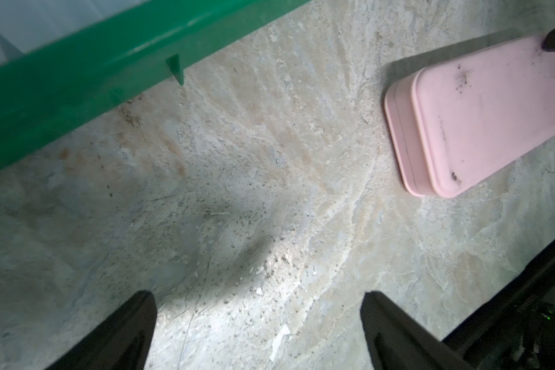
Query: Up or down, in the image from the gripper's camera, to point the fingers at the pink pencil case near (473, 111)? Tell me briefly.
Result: Up, as the camera sees it.
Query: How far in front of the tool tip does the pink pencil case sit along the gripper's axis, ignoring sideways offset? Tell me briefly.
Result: About 4.0 inches, forward only.
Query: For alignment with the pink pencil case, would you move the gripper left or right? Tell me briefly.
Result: The pink pencil case? right.
